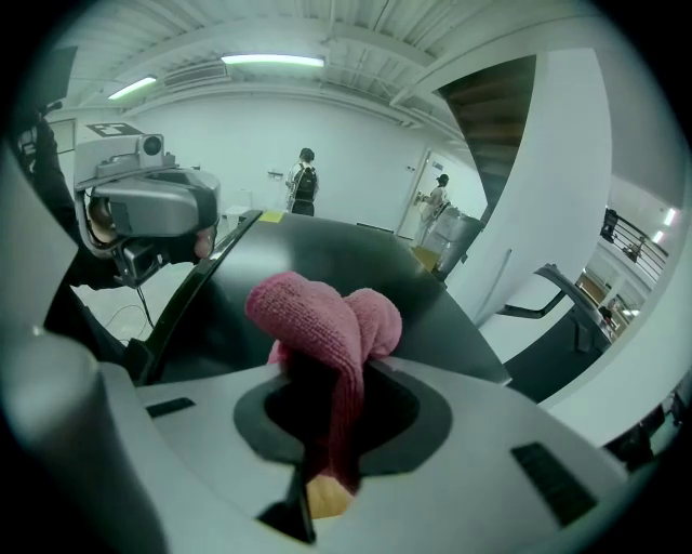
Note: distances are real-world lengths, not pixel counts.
The segment joining the point at x=367, y=147 and the point at x=366, y=172 has a length of 0.50 m.
In camera coordinates, the point at x=434, y=150 has a depth of 2.82 m.
From the viewpoint of this photo, the point at x=315, y=126 is 2.38 m away.
Between the point at x=262, y=177 and the point at x=285, y=131, the object deeper in the scene is the point at x=262, y=177.
The range from the camera to the point at x=260, y=161 is 2.58 m.
In this image, the depth of the point at x=367, y=147 is roughly 2.73 m.
The picture puts the point at x=366, y=172 at a depth of 3.02 m.
